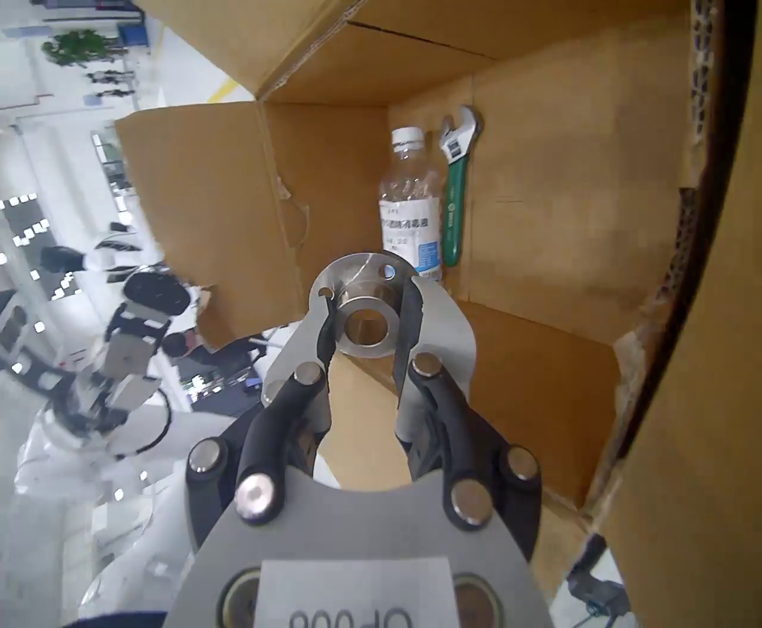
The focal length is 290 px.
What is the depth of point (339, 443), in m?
0.270
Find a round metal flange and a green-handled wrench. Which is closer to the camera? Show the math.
Round metal flange: at (357, 278), depth: about 13.4 cm
Green-handled wrench: at (455, 196), depth: about 28.5 cm
Depths: 13.4 < 28.5
Closer to the camera: round metal flange
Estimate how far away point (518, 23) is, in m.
0.147
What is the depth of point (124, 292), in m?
0.268
